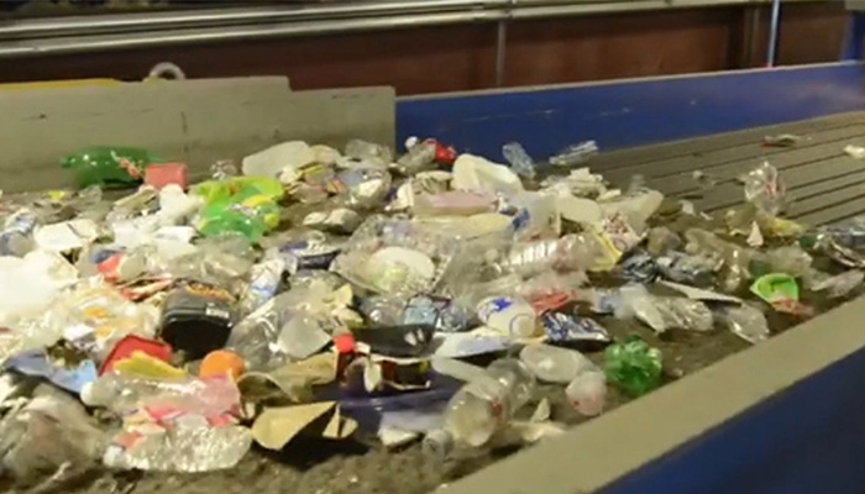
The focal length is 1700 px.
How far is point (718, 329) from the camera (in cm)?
329.2
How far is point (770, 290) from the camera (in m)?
3.47
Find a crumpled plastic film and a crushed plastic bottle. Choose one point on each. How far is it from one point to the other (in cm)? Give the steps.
Crumpled plastic film: pixel (184, 450), depth: about 272.7 cm
Crushed plastic bottle: pixel (559, 255), depth: about 347.7 cm
Gap across the image: about 72.7 cm
Depth gap = 347.7 - 272.7 = 75.0 cm
Straight-line distance = sqrt(gap across the image^2 + depth gap^2) = sqrt(72.7^2 + 75.0^2) = 104.5 cm
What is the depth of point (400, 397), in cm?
286.9
